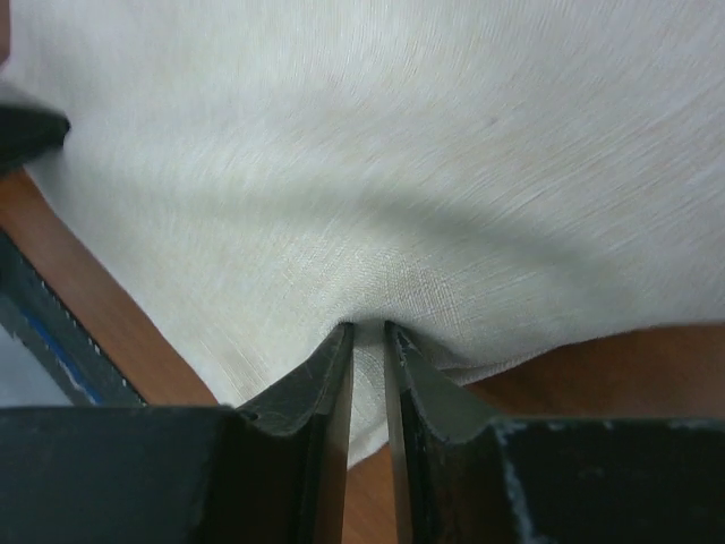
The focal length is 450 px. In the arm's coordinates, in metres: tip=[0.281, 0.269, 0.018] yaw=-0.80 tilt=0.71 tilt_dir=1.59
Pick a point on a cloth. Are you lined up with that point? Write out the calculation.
Cloth: pixel (489, 176)
Going straight down, the gripper lands at: (372, 328)
Offset right in the picture ≈ 0.034 m
Offset up in the picture ≈ 0.055 m
Picture right, in the arm's axes = (cos(yaw), sin(yaw)) = (cos(-0.80), sin(-0.80)) = (0.697, -0.717)
Picture up, in the arm's axes = (-sin(yaw), cos(yaw)) = (0.717, 0.697)
Move = offset right × picture right + offset up × picture up = 0.034 × (0.697, -0.717) + 0.055 × (0.717, 0.697) = (0.063, 0.014) m
Target = tip + move = (0.281, 0.269) + (0.063, 0.014) = (0.344, 0.283) m
Distance to move = √(0.063² + 0.014²) = 0.065 m
Lined up (within 0.02 m)? 0.065 ≥ 0.02, so no
